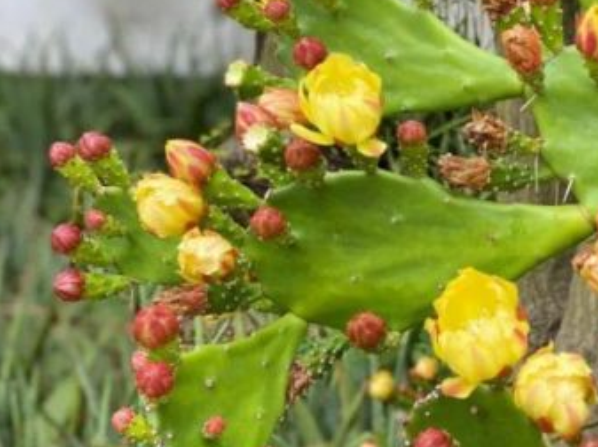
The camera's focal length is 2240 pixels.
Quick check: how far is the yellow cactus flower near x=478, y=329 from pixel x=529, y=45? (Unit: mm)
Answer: Just about 177 mm.
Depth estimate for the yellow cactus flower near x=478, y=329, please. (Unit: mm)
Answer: Around 933 mm.
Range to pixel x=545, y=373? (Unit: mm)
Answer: 951 mm from the camera.
